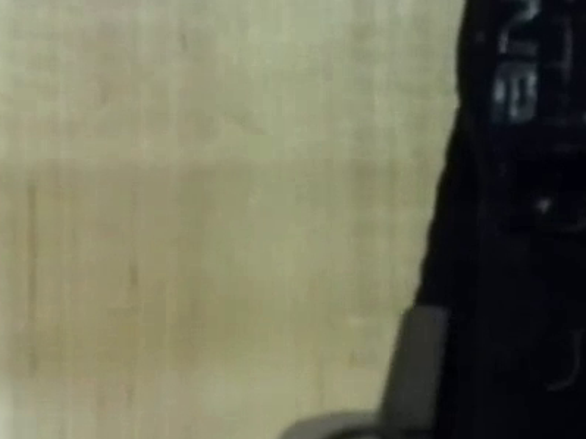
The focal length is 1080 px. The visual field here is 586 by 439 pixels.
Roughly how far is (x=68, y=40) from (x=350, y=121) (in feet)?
0.188

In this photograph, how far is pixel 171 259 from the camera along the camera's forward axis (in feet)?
0.711

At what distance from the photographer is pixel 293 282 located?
20.9 cm

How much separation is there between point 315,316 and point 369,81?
4.5 centimetres

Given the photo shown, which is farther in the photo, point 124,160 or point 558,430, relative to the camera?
point 124,160

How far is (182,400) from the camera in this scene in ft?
0.712

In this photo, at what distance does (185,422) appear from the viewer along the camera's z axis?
0.712ft

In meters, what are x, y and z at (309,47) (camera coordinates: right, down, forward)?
(0.004, -0.032, 0.207)

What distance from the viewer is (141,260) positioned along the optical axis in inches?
8.60

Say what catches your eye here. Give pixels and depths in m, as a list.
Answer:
- counter [105,153]: 0.220 m

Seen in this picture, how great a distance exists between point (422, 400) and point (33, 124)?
0.400 feet

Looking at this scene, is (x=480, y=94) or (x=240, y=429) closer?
(x=480, y=94)

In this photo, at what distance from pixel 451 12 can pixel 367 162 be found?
32 mm

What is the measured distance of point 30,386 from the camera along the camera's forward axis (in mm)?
227

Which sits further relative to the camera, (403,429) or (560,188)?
(560,188)

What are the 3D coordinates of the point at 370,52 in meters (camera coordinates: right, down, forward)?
(0.015, -0.031, 0.203)

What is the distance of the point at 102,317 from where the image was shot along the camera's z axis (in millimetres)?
222

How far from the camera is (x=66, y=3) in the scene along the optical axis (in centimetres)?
22.1
